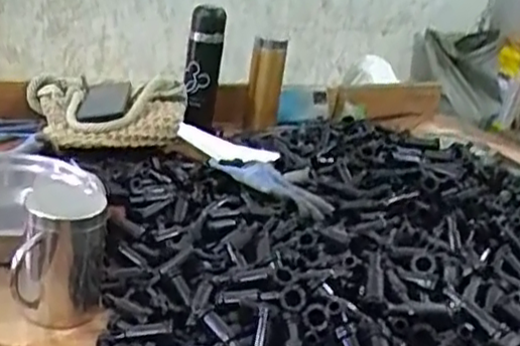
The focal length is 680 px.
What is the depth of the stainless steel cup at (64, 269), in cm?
66.6
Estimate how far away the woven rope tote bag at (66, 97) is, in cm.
111.3
